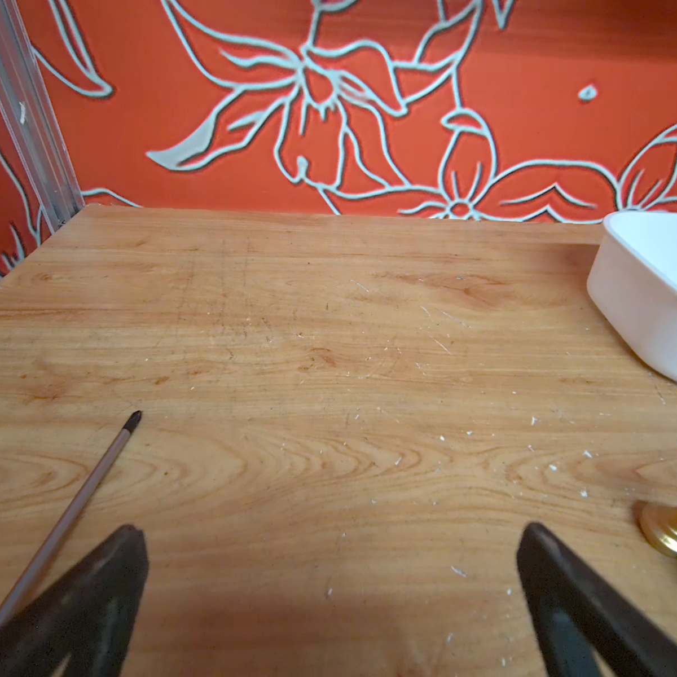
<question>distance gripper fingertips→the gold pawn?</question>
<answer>The gold pawn is 0.194 m away.</answer>
